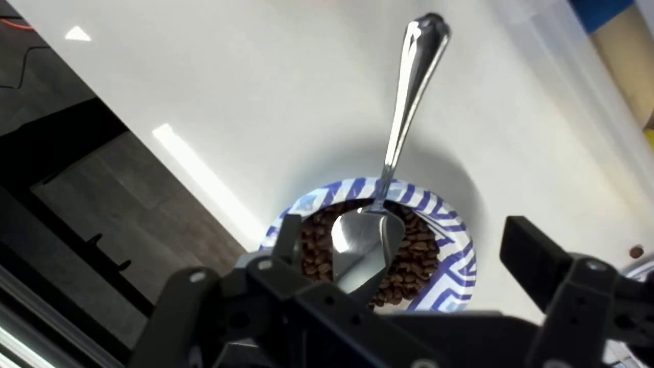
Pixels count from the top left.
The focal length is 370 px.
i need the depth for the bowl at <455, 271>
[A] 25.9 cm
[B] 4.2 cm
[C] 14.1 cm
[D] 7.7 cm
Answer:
A
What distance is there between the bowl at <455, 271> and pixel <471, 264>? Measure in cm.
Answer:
1.5 cm
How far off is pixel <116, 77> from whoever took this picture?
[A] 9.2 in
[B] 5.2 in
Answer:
A
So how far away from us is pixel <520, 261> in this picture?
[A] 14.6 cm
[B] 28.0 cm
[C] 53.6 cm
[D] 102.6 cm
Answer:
A
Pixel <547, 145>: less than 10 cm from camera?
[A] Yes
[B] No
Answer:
B
